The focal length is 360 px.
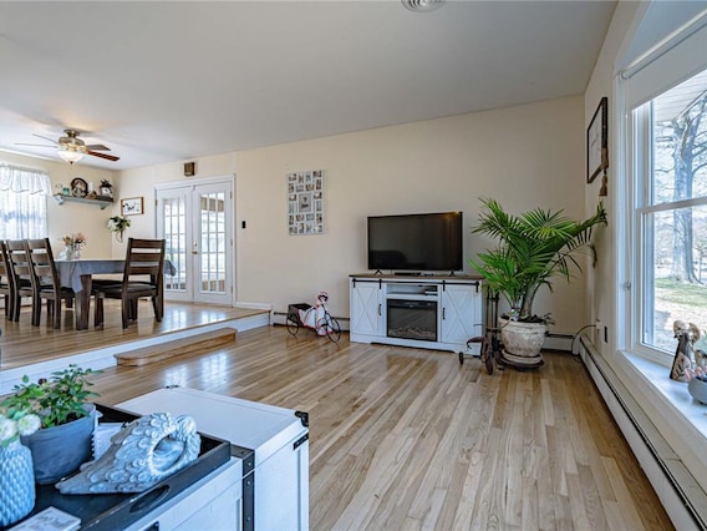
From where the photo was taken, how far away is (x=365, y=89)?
332 centimetres

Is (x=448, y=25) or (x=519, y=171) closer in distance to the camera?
(x=448, y=25)

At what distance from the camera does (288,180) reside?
5.03m

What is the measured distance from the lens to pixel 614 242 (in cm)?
227

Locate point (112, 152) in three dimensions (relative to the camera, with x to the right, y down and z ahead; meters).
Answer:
(-3.62, -1.70, 5.48)

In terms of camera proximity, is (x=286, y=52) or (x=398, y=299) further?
(x=398, y=299)

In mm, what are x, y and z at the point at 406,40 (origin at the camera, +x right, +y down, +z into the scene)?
(378, -1596, 2553)

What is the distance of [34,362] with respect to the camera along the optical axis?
2729 mm

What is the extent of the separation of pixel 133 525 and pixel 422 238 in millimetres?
3552

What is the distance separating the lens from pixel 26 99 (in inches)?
140

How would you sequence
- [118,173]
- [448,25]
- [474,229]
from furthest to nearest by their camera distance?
[118,173] > [474,229] > [448,25]

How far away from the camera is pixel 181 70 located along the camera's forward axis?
3.00 metres

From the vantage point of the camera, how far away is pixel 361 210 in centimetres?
450

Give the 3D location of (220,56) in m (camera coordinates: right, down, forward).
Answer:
(-1.02, -1.61, 2.79)

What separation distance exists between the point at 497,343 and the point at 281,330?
8.83ft

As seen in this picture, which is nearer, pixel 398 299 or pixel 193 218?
pixel 398 299

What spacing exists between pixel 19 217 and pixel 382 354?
5.90 meters

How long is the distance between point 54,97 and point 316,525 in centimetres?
436

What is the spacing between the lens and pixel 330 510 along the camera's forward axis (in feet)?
4.56

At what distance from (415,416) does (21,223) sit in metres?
6.55

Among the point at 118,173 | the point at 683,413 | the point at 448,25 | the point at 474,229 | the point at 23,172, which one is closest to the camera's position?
the point at 683,413

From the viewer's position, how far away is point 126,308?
4.07 metres

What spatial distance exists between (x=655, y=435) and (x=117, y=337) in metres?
4.10
